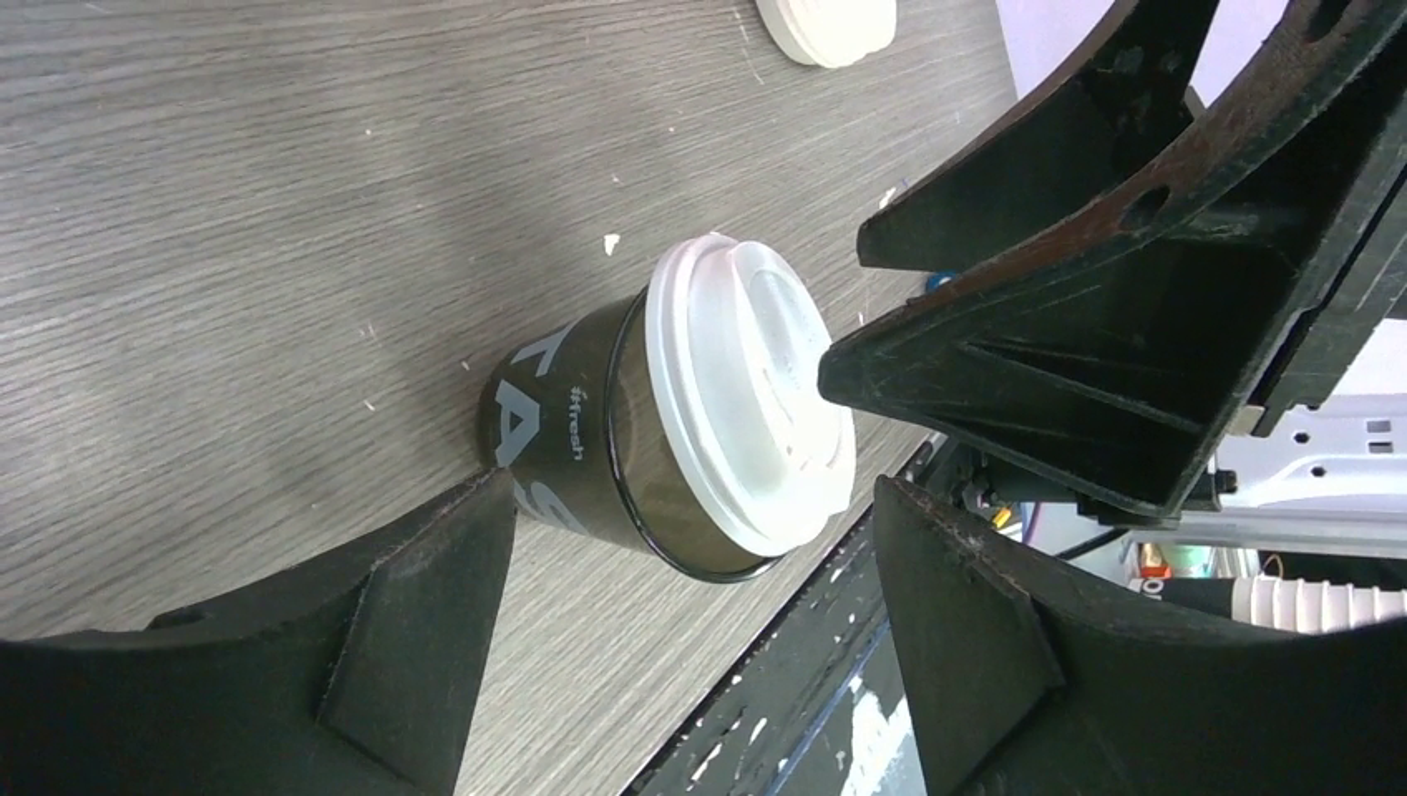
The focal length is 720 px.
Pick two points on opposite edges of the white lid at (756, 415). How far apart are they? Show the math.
Real size ≈ 8.3 cm
Edges: (703, 238), (796, 546)
Size in pixels = √((796 − 703)² + (546 − 238)²) = 322 px
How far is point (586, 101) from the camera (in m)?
0.285
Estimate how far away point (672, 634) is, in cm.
30.0
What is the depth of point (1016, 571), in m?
0.091
